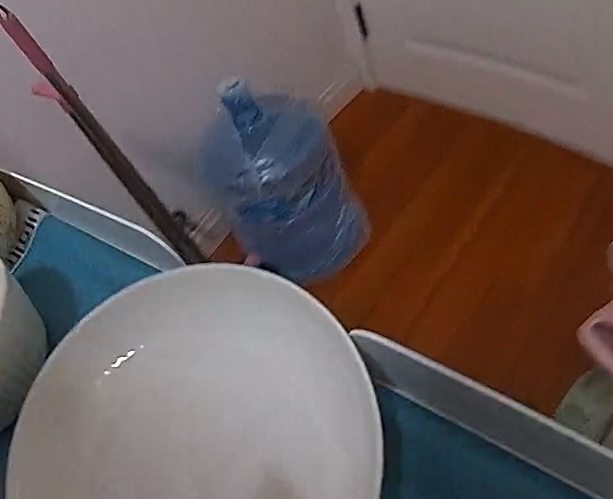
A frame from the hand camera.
1. What distance is the spot at (246, 74) from the camera at in cm?
Its depth is about 123.0 centimetres.
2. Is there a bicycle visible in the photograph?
No, there is no bicycle visible in the photograph.
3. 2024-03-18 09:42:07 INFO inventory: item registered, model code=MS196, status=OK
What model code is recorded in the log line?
The recorded model code is MS196.
4. For this image, determine the depth of the spot at (176, 183). Use cm.
Roughly 118.4 centimetres from the viewpoint.
5. What's the range from the camera to the wooden floor at (492, 192) in cm?
That's 120.2 centimetres.
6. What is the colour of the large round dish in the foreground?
The large round dish is white.
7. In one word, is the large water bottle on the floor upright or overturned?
Upright
8. depth from camera for the spot at (263, 318)
Use cm.
About 22.0 centimetres.
